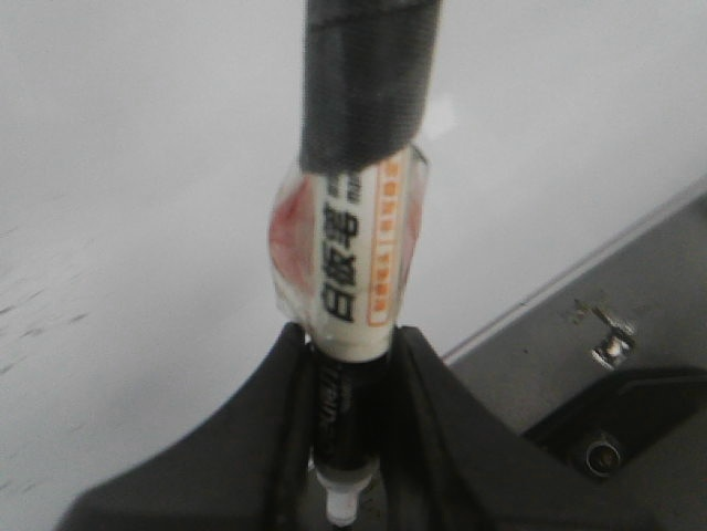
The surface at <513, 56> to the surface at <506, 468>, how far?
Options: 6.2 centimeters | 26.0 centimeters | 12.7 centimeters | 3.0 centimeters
26.0 centimeters
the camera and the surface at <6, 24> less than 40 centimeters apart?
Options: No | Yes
Yes
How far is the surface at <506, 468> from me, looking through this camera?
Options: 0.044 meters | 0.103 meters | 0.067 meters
0.067 meters
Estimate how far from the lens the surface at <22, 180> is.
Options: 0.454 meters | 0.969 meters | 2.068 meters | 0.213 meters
0.213 meters
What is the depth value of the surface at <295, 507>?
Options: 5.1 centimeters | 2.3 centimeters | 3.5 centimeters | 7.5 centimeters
7.5 centimeters
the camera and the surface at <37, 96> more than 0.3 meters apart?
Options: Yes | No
No
